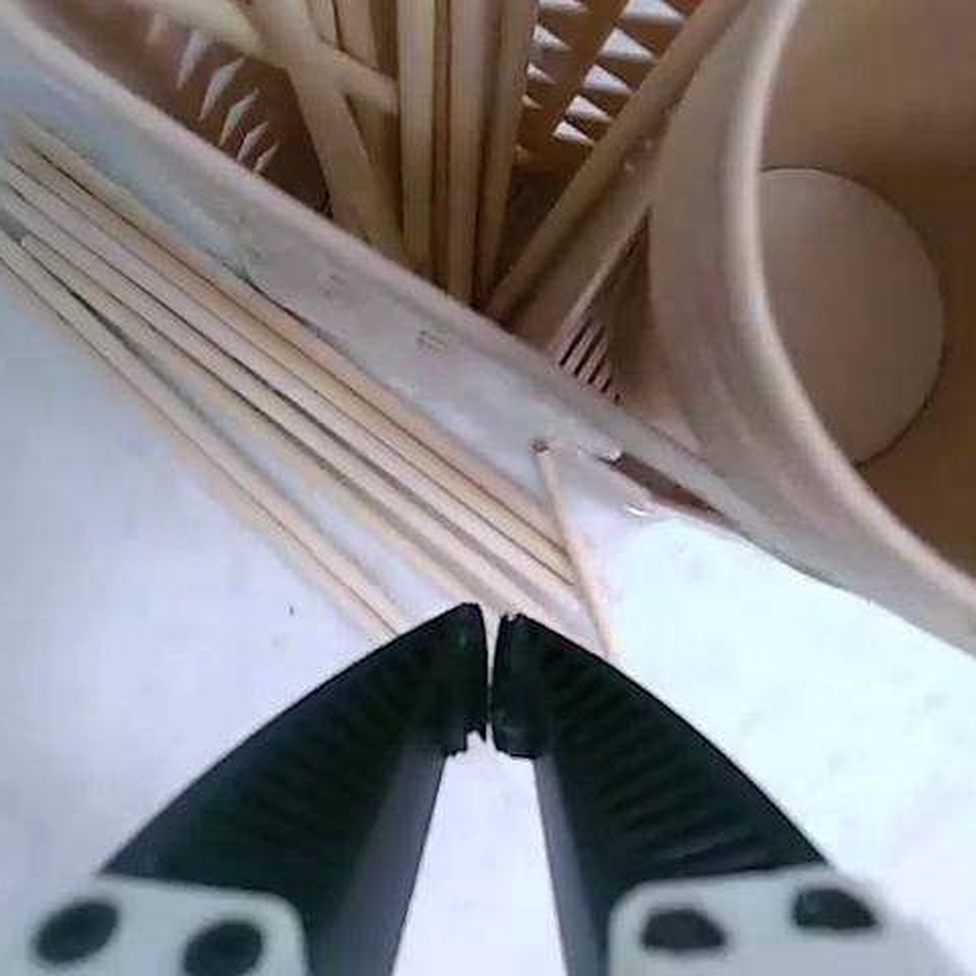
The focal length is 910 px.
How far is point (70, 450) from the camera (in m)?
0.234
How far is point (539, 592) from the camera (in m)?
0.254
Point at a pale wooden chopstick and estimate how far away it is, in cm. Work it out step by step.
Location: (234, 295)
Edge pixels: (23, 140), (554, 540)
Span in the image = sqrt((554 - 23)^2 + (540 - 140)^2) = 665 px
Physical span: about 16.7 cm
Depth = focal length * physical span / span in the image = 910 * 16.7 / 665 = 22.9 cm
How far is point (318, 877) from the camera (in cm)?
8.3
